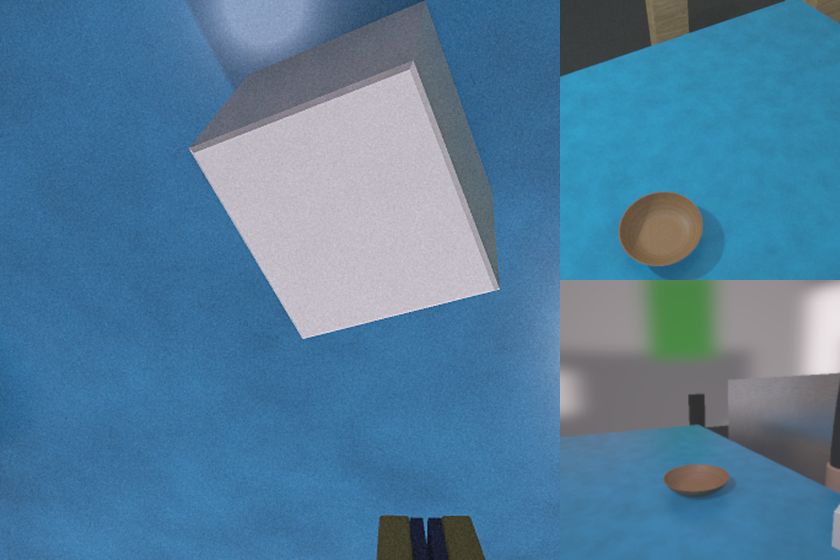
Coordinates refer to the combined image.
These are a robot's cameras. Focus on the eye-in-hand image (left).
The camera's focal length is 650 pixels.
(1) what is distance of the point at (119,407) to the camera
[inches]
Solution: Somewhere near 13.2 in.
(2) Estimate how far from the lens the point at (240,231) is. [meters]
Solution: It's 0.182 m away.
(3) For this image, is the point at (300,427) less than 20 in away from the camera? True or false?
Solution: true
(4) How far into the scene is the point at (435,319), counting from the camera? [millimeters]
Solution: 260 mm from the camera.
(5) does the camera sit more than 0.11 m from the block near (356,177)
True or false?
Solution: true
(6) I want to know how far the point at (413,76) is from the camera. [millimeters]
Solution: Roughly 146 mm from the viewpoint.
